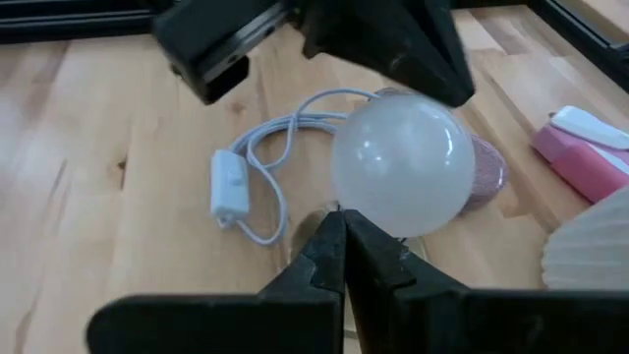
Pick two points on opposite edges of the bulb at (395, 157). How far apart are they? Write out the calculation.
Physical size ≈ 5.8 cm
Edge pixels: (341, 126), (466, 199)
Size in the image = √((466 - 341)² + (199 - 126)²) = 145 px
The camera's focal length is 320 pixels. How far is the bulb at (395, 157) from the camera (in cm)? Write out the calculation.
Distance from the camera = focal length · physical size / size in the image = 320 · 5.8 / 145 = 12.8 cm
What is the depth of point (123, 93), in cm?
32.6
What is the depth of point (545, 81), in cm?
35.7
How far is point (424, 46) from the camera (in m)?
0.131
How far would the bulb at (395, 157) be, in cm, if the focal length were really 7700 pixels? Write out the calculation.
Distance from the camera = focal length · physical size / size in the image = 7700 · 5.8 / 145 = 308.0 cm
